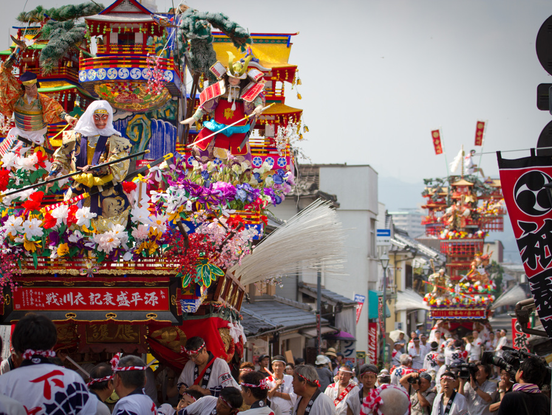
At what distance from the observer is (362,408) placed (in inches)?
289

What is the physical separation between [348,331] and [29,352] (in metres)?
23.0

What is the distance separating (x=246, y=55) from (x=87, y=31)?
2.60m

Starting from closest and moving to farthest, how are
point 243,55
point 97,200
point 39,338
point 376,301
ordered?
point 39,338, point 97,200, point 243,55, point 376,301

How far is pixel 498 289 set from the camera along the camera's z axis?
61.7m

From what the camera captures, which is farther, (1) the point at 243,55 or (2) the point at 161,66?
(1) the point at 243,55

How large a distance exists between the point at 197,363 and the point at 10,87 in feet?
15.4

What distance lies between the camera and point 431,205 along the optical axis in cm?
3120

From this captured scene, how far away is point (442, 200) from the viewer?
31.0 metres

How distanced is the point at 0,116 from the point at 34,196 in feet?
9.67

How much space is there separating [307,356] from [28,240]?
14854mm

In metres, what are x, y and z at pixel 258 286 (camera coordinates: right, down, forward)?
(-0.30, 1.33, 10.47)

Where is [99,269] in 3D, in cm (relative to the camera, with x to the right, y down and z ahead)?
(-223, 78, 781)

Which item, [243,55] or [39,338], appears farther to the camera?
[243,55]

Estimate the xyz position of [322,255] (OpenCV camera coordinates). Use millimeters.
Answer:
(706, 730, 9463)

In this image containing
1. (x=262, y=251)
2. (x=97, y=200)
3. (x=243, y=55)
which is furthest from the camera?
(x=243, y=55)

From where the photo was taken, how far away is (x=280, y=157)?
12471 mm

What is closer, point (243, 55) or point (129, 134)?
point (129, 134)

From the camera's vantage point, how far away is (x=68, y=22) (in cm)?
1037

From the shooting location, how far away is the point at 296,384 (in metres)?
6.88

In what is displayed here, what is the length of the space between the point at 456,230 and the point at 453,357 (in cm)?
1786

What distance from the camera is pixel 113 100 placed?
9.56 metres

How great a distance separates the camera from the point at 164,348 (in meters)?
8.99
